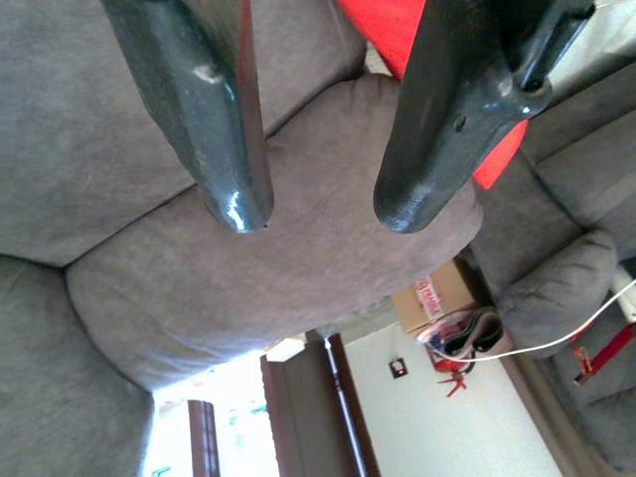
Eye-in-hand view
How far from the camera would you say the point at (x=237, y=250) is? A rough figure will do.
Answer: 0.45 m
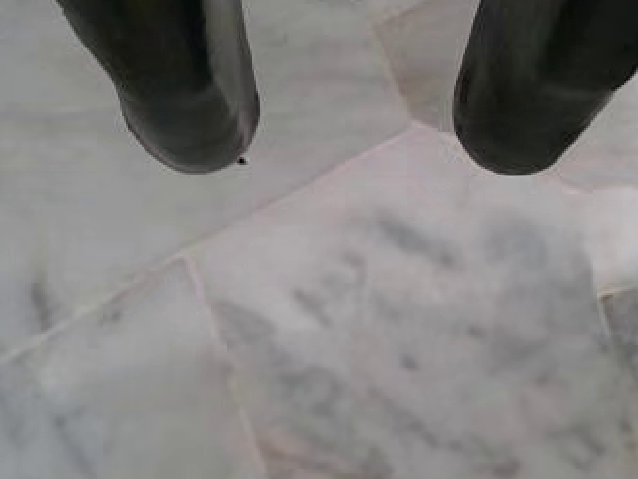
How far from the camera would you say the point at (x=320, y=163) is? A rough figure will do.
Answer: 0.63 m
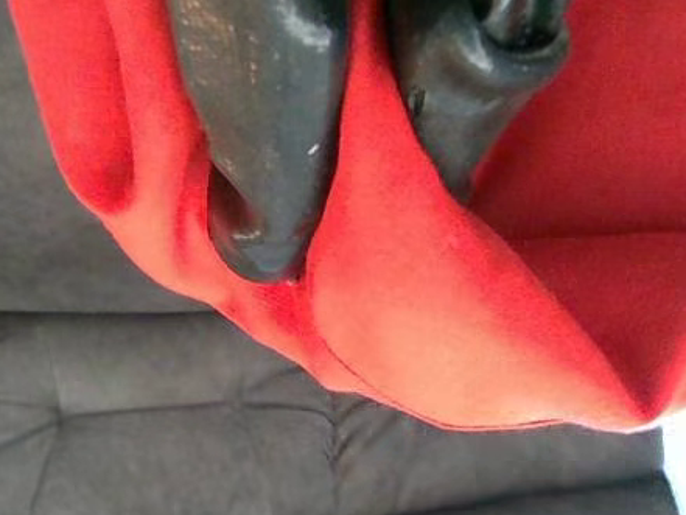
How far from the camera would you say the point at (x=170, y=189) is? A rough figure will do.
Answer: 0.09 m
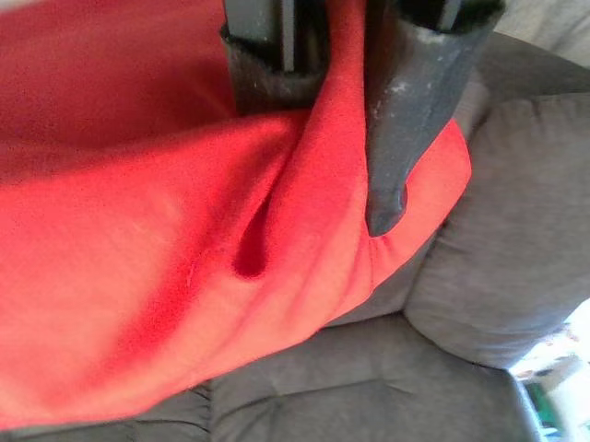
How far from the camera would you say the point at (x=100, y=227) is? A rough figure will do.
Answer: 0.06 m
